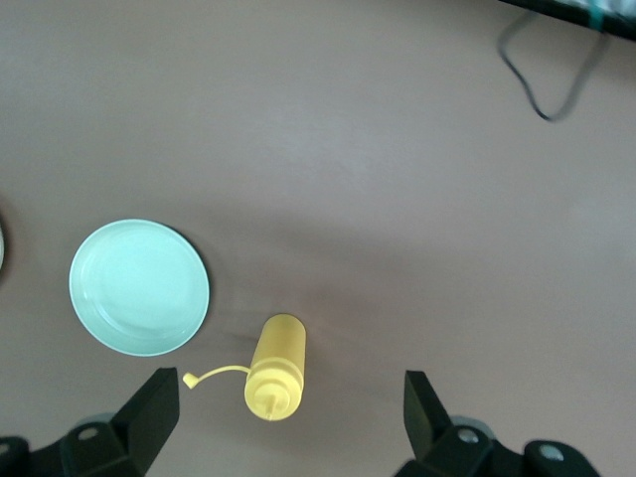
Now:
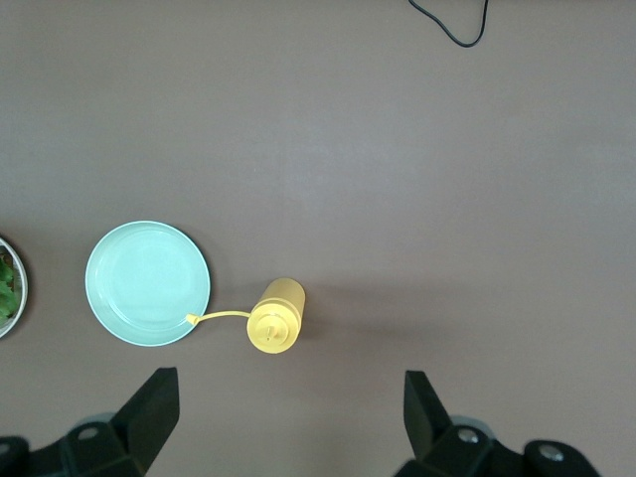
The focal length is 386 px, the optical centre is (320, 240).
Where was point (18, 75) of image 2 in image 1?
[35, 16]
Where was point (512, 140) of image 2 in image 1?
[563, 231]
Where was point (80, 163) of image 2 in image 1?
[90, 137]
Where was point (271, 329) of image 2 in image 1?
[272, 398]
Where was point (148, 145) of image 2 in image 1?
[171, 137]
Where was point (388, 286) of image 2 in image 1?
[394, 348]
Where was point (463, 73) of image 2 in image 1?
[534, 146]
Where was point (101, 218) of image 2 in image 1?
[102, 203]
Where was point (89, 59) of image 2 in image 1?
[124, 20]
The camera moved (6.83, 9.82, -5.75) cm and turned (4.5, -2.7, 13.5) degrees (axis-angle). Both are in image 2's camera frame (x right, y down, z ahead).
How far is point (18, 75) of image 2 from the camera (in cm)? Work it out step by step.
Match in image 1: (35, 16)
Lens distortion: small
Corrected for the turn = (35, 16) rotated by (-4.5, 2.7, -13.5) degrees = (33, 126)
Disparity in y = 126 − 75 = 51 px
Pixels from centre = 126 − 240 = -114 px
Depth = (focal length × move down − pixels from centre × move ahead) ÷ disparity = (386 × 9.82 − (-114) × (-5.75)) ÷ 51 = (3790.52 − 655.5) ÷ 51 = 3135.02 ÷ 51 = 61.5 cm
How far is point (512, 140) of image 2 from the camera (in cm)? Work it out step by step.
Match in image 1: (563, 231)
Lens distortion: small
Corrected for the turn = (563, 231) rotated by (-4.5, 2.7, -13.5) degrees = (582, 201)
Disparity in x = 582 − 512 = 70 px
Pixels from centre = 582 − 320 = 262 px
Depth = (focal length × move right − pixels from centre × move ahead) ÷ disparity = (386 × 6.83 − 262 × (-5.75)) ÷ 70 = (2636.38 − (-1506.5)) ÷ 70 = 4142.88 ÷ 70 = 59.2 cm
